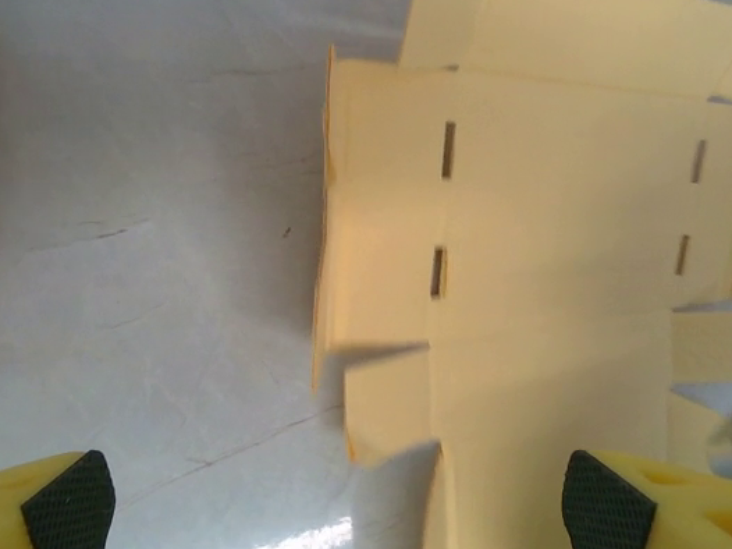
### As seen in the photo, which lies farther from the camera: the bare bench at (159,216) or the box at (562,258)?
The box.

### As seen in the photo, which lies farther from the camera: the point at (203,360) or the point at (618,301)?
The point at (618,301).

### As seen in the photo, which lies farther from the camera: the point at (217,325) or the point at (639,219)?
The point at (639,219).

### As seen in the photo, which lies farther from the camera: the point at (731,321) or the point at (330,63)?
The point at (731,321).

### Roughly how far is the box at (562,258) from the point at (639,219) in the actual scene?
0.051 m.

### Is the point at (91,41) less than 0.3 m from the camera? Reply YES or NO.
YES.

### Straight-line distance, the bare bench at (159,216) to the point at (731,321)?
0.287 m.

